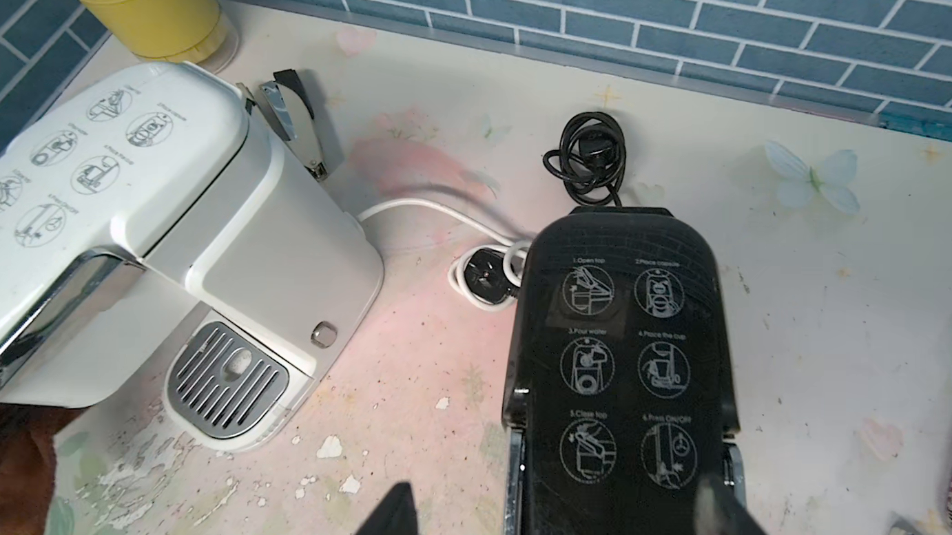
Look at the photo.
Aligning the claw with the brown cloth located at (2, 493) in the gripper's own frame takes 31.9 centimetres left and 16.0 centimetres down.
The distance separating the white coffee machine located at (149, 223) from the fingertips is 25.4 centimetres.
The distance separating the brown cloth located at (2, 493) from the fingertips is 37.4 centimetres.
